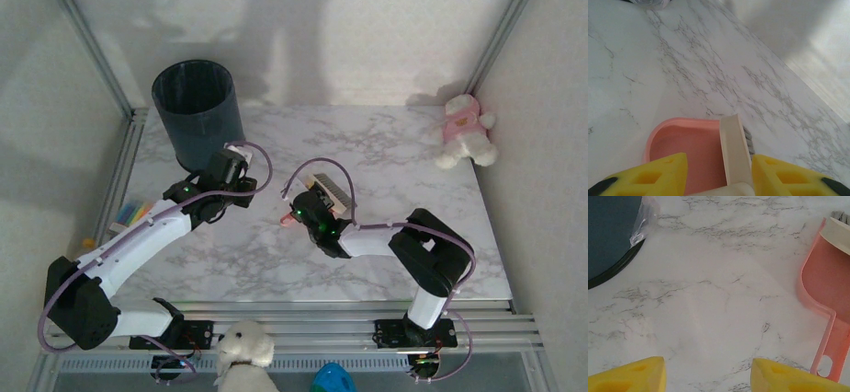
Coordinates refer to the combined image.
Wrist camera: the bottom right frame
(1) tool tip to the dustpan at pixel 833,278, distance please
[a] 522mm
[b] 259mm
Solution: [b] 259mm
